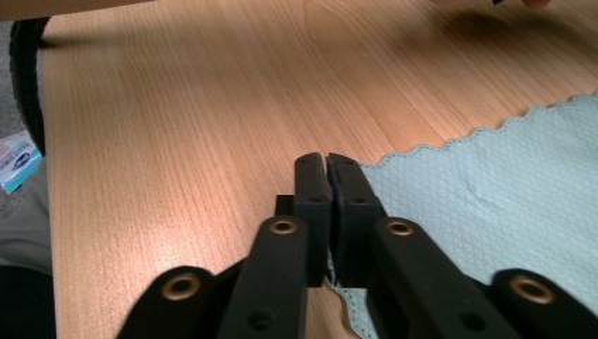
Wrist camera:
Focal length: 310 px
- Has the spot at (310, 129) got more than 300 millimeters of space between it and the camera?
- No
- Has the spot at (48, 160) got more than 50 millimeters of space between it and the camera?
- Yes
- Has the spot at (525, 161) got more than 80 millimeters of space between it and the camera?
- Yes
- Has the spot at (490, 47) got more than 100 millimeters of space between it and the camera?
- Yes
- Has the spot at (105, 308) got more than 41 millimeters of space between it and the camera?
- Yes
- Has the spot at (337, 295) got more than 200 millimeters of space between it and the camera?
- No
